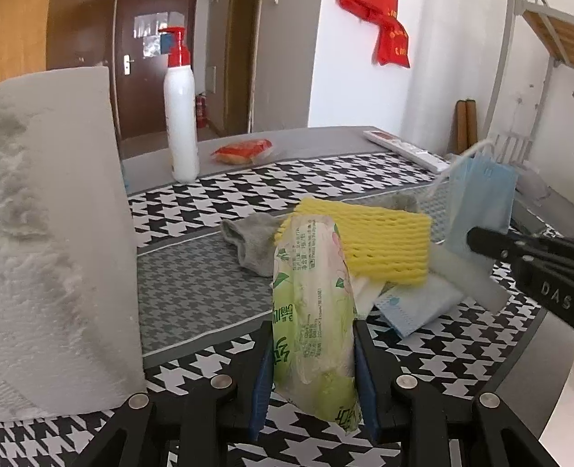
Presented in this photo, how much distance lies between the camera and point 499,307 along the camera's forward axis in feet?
0.485

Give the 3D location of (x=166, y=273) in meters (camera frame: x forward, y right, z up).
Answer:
(0.210, -0.098, -0.030)

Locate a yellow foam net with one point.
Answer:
(379,244)

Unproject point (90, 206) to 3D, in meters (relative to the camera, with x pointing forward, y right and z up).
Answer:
(0.115, -0.099, 0.016)

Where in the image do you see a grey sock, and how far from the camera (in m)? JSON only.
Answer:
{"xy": [247, 239], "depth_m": 0.220}

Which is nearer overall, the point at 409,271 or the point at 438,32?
the point at 409,271

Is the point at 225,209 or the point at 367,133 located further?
the point at 367,133

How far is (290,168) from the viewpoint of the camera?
0.383m

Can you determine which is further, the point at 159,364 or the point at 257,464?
the point at 159,364

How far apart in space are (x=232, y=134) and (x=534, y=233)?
9.255 ft

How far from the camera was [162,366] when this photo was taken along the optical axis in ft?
0.476

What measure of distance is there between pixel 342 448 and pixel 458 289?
137mm

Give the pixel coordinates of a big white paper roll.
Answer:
(33, 239)

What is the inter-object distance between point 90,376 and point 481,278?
244 mm

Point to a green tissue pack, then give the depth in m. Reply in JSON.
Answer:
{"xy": [310, 313], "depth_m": 0.096}

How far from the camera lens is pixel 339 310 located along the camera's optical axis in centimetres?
9.7

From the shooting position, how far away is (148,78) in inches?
112.02

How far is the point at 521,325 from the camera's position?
0.547 ft

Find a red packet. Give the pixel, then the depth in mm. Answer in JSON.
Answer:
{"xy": [242, 150], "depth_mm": 378}

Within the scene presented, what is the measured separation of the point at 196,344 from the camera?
0.525 ft

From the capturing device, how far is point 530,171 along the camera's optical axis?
1.264 m

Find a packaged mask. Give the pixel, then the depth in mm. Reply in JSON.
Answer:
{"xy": [419, 308], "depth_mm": 172}

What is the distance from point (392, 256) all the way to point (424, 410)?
0.451ft
